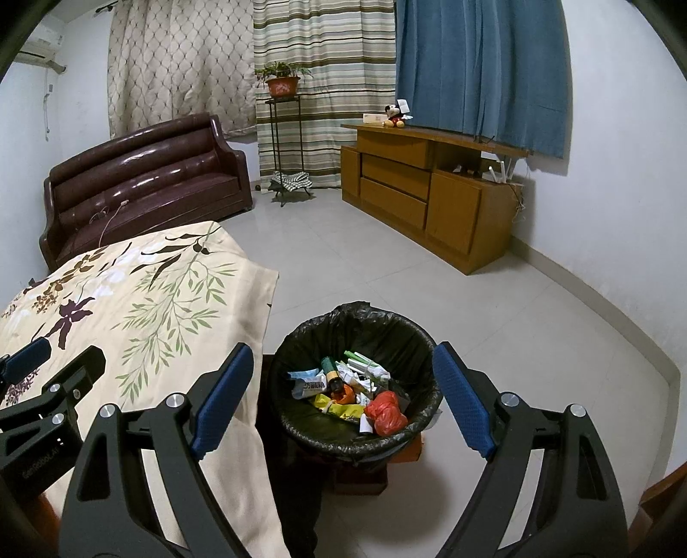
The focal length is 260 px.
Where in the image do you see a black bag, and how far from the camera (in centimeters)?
[387,331], 41.6 centimeters

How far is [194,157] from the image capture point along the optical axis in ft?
6.733

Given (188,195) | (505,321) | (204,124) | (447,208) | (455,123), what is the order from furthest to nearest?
1. (204,124)
2. (188,195)
3. (455,123)
4. (447,208)
5. (505,321)

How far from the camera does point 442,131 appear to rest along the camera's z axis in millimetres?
1575

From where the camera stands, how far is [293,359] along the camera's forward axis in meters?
0.397

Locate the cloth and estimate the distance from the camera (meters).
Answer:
(150,301), 0.295 meters

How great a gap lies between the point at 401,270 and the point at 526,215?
915 millimetres

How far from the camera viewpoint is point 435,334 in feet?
3.337

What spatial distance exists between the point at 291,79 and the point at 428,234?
1.658 meters

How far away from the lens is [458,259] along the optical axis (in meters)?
1.350

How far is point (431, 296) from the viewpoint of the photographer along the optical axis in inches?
47.43

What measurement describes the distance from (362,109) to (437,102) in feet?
2.451

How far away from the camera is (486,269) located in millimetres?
1373

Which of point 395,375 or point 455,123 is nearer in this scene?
point 395,375

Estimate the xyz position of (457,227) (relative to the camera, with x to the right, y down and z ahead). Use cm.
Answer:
(59.0, -25.7, 127.3)

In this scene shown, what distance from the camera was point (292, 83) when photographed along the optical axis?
1721 millimetres

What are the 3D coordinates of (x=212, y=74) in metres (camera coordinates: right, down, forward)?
(-1.300, -2.015, 1.802)

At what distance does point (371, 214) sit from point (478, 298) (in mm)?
1063

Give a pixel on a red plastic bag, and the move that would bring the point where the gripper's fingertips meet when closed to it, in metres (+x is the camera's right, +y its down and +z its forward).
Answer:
(387, 412), offset (0.056, 0.142, 0.184)

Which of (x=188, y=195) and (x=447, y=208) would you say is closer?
(x=447, y=208)
